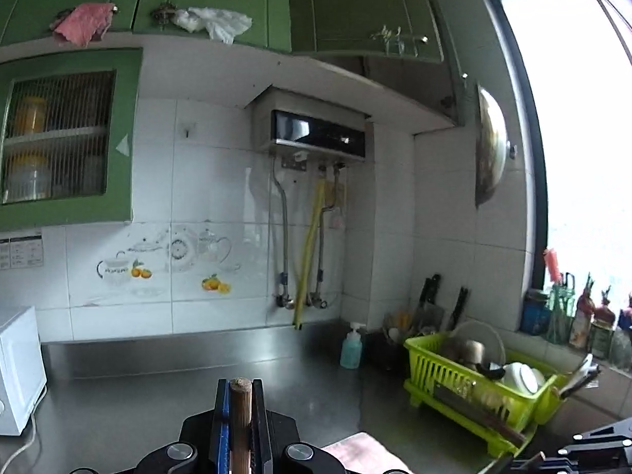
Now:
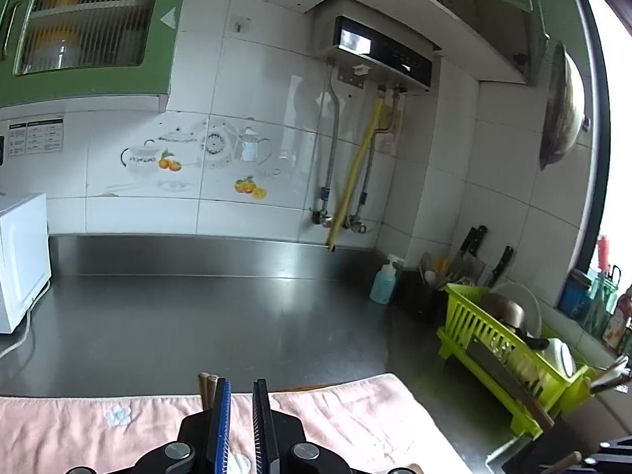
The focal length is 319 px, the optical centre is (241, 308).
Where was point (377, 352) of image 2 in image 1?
[350, 413]
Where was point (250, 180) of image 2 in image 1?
[214, 277]
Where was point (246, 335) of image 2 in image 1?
hidden
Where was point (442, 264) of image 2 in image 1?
[403, 319]
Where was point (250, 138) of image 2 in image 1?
[209, 239]
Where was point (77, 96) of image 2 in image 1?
[54, 225]
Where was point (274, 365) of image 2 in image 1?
hidden
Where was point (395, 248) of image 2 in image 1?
[357, 315]
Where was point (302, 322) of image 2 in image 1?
[277, 400]
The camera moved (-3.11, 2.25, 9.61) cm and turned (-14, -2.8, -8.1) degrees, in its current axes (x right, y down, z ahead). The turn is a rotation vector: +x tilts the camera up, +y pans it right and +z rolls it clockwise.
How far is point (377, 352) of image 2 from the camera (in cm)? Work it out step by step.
In image 1: (350, 413)
Lens distortion: too large to triangulate
Estimated depth ≈ 70.7 cm
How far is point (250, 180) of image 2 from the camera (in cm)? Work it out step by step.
In image 1: (214, 277)
Lens distortion: too large to triangulate
Estimated depth ≈ 87.8 cm
